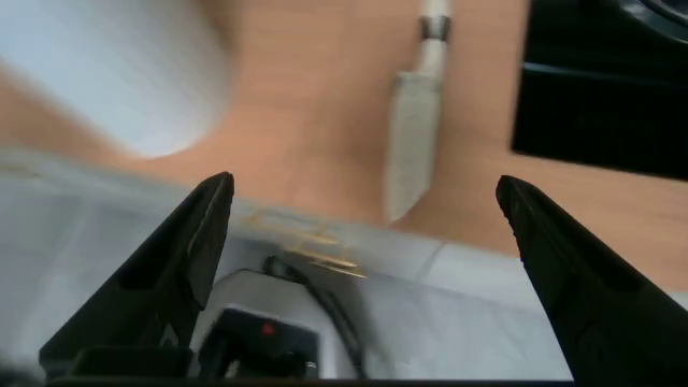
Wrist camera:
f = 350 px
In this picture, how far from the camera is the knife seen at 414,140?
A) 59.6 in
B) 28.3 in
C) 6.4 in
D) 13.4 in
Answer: D) 13.4 in
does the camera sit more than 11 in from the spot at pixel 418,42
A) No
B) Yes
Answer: B) Yes
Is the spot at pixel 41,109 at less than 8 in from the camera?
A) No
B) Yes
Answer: A) No
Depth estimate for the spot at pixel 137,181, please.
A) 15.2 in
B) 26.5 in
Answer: A) 15.2 in
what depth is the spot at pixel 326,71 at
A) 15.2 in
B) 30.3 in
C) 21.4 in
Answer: A) 15.2 in
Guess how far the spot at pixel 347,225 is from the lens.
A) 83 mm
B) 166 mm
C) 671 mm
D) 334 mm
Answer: D) 334 mm
